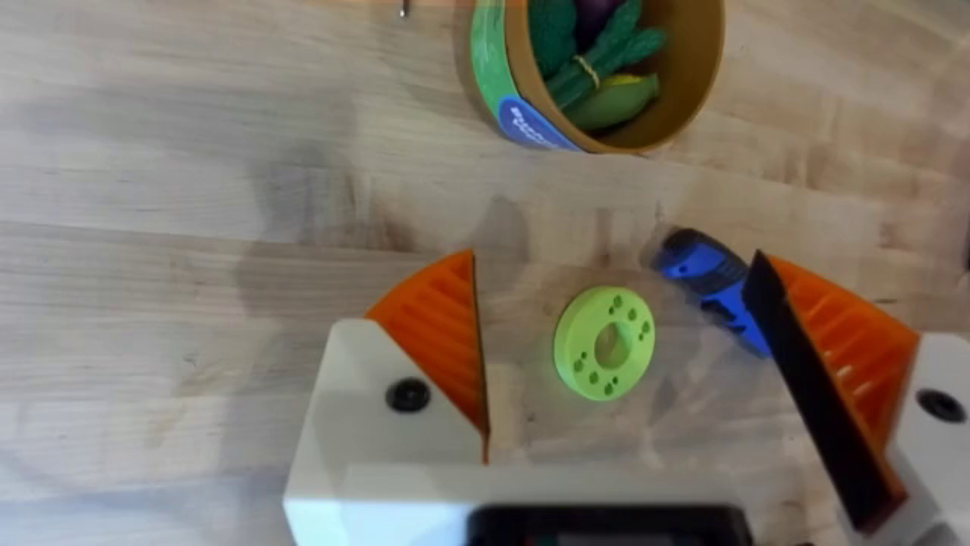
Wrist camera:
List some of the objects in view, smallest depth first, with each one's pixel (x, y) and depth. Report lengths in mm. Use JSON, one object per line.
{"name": "green toy vegetable", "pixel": [552, 23], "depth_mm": 330}
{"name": "green toy vegetable", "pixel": [619, 44], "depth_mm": 344}
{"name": "green toy vegetable", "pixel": [620, 97], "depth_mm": 351}
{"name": "brown cardboard container", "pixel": [687, 65], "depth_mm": 353}
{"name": "green plastic ring", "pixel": [610, 376], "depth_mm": 426}
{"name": "blue tool", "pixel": [693, 258], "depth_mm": 441}

